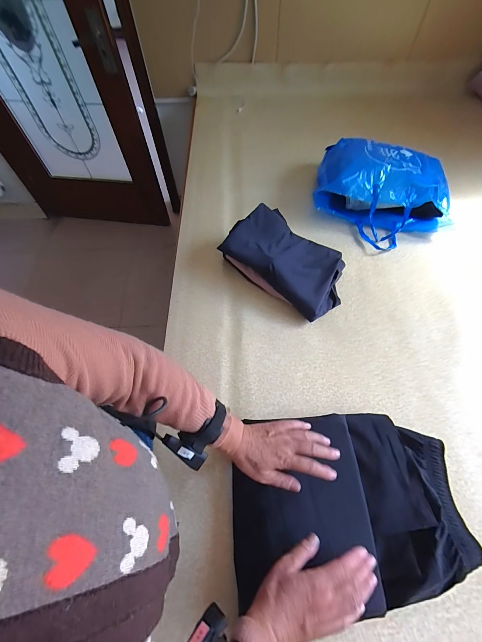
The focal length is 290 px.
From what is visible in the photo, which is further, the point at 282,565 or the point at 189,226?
the point at 189,226

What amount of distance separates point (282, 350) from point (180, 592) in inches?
19.05

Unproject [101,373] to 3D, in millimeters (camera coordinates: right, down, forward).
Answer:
(-144, 55, 295)

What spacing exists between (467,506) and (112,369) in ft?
2.177

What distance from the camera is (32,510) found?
0.150 meters

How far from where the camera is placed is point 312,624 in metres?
0.358

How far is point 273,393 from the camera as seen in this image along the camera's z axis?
0.642 metres

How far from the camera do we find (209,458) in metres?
0.574

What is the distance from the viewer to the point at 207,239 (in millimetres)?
881

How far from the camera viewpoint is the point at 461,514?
0.521m

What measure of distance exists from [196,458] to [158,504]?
0.207 meters

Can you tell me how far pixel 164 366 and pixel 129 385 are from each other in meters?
0.057

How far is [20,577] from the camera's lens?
13.6 cm

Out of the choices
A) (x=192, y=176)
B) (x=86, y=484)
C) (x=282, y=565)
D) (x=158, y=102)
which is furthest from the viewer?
(x=158, y=102)

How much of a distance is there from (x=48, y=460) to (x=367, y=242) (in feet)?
3.081

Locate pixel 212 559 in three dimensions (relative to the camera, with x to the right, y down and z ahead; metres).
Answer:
(-0.050, 0.413, 0.494)

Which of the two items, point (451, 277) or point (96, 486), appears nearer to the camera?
point (96, 486)

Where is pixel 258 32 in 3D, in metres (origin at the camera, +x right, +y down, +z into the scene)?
(0.070, -1.130, 1.116)

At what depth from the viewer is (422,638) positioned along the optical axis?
44.2cm

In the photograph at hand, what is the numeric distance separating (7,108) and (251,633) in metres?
2.178

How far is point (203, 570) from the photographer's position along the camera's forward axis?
484 mm

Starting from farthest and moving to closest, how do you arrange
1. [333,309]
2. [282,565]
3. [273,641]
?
[333,309]
[282,565]
[273,641]

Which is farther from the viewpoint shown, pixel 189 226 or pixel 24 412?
pixel 189 226
